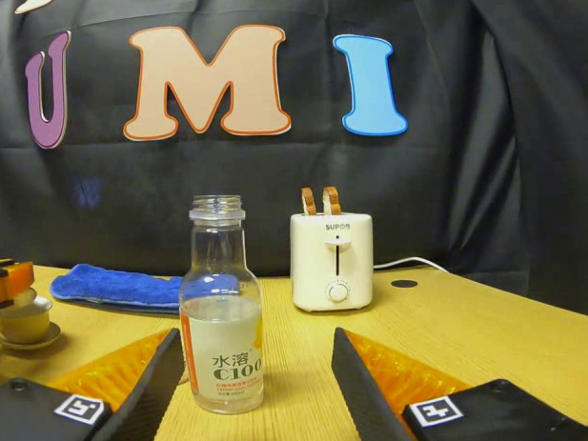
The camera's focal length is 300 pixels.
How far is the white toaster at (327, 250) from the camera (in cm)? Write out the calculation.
True size ≈ 12.6 cm
Edge pixels: (290, 250), (374, 250)
Size in pixels = 374 - 290 = 84 px
Depth = focal length × true size / size in pixels = 300 × 12.6 / 84 = 45.0 cm
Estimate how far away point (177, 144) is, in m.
0.636
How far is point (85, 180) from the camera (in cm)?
63.3
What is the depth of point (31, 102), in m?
0.598
